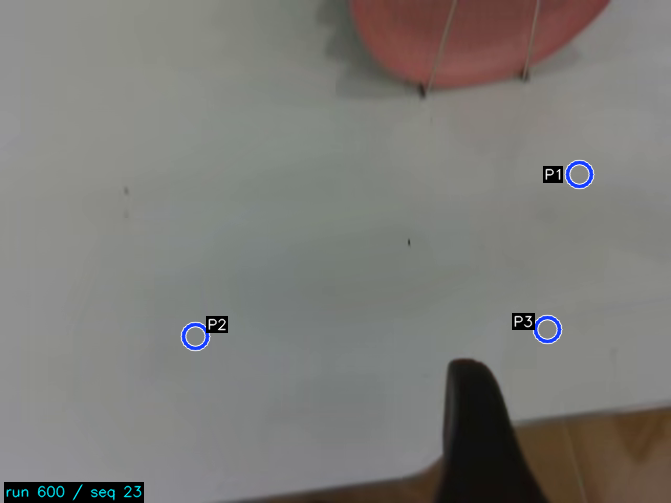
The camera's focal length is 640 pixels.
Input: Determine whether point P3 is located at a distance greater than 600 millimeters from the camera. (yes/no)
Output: No.
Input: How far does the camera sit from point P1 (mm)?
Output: Approx. 488 millimeters.
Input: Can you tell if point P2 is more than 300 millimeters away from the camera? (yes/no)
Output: Yes.
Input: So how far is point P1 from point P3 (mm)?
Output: Approx. 128 millimeters.
